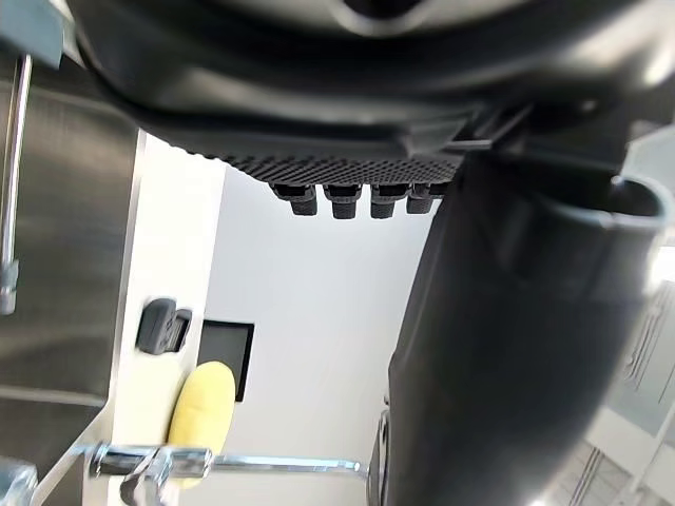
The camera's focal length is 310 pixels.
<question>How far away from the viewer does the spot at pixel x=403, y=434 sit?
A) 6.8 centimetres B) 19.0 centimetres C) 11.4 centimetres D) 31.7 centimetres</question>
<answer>A</answer>
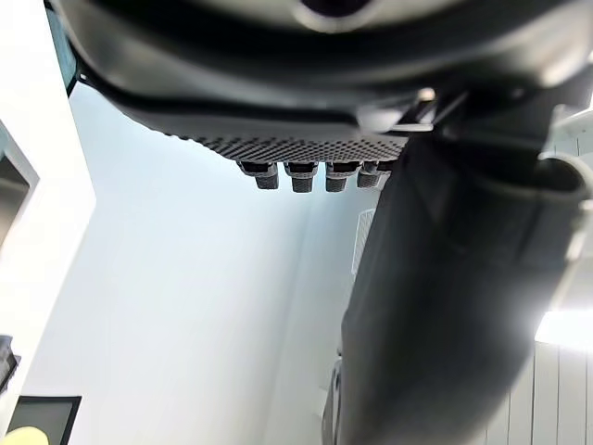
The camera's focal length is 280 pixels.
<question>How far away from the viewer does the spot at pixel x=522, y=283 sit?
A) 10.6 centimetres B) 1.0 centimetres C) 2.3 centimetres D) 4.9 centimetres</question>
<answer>D</answer>
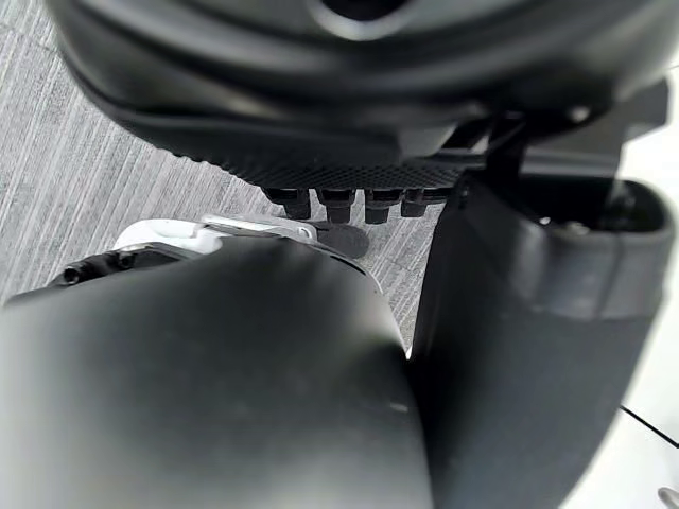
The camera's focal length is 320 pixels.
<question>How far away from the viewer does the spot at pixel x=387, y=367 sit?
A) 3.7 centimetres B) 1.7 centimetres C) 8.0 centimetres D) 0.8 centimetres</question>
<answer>C</answer>
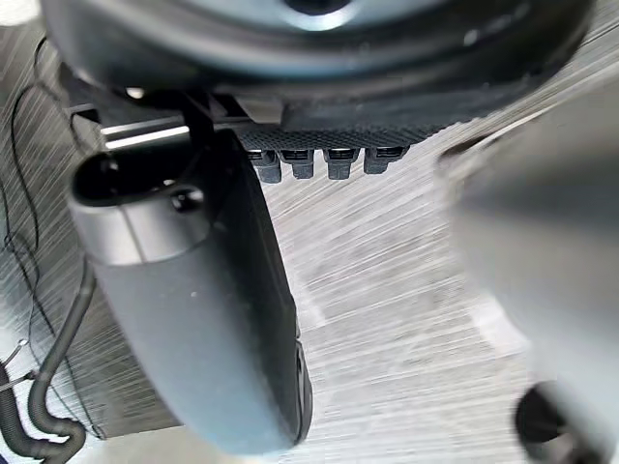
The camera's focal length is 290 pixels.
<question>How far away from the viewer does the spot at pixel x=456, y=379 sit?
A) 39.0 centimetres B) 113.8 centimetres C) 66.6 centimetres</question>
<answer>C</answer>
